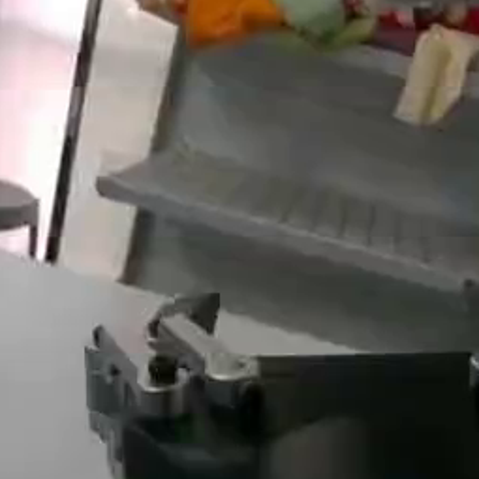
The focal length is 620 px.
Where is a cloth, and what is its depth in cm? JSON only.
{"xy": [448, 47], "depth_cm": 109.6}
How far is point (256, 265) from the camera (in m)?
1.550
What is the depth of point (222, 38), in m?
1.107
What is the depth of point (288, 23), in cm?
109.2
